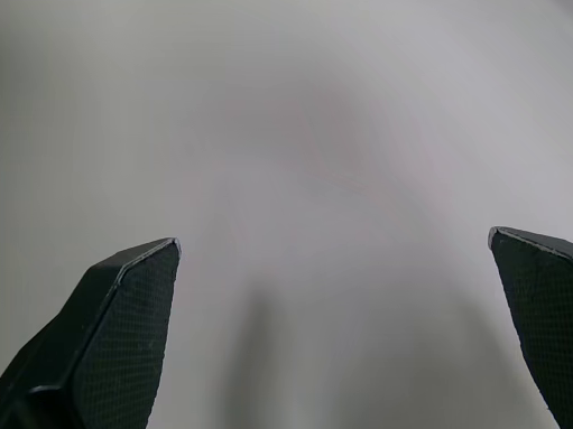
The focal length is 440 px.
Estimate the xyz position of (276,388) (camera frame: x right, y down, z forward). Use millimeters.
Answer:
(-3, 53, 133)

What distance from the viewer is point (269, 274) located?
0.157m

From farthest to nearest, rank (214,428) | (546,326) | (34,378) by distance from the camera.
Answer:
(214,428), (546,326), (34,378)

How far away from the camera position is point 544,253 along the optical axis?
0.079 meters

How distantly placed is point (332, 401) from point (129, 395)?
7.8 centimetres

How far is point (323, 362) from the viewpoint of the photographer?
141 millimetres

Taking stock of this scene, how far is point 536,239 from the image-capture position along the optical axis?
0.086m

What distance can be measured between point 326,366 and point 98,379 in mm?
91

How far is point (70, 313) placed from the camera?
65mm

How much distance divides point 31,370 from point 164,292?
0.036 metres

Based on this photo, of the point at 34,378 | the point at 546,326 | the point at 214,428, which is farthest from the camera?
the point at 214,428

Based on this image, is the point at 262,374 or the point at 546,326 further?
the point at 262,374

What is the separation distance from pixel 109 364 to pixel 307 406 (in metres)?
0.082

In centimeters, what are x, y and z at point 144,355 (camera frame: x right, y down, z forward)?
(-2.5, 2.5, 7.8)

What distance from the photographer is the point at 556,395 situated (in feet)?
0.247

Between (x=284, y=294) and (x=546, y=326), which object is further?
(x=284, y=294)

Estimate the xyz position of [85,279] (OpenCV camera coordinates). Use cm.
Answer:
(-3.2, 1.1, 7.1)

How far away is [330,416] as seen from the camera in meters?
0.130

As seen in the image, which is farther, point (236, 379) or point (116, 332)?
point (236, 379)

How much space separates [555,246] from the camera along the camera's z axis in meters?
0.079

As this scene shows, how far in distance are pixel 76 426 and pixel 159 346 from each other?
30 mm

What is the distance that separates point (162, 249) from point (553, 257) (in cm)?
7.4

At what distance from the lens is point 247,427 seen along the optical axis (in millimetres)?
124
